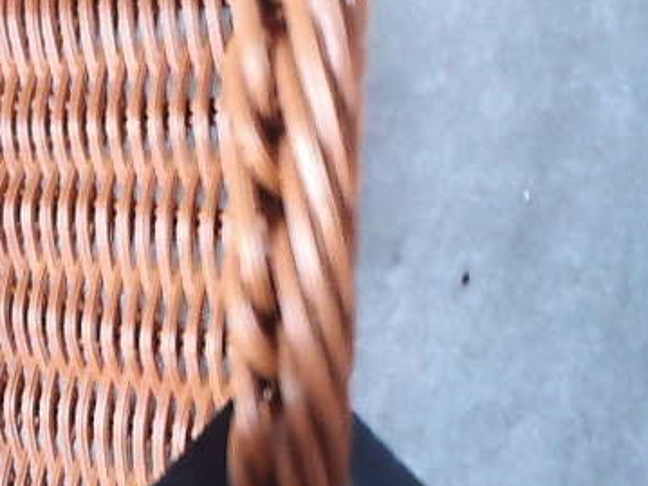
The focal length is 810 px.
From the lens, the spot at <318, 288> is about 89 mm away.
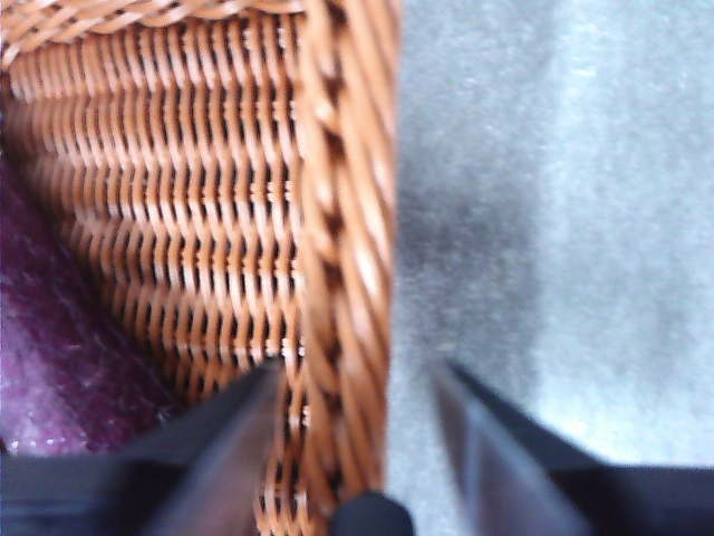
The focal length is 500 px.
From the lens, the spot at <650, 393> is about 126 mm away.
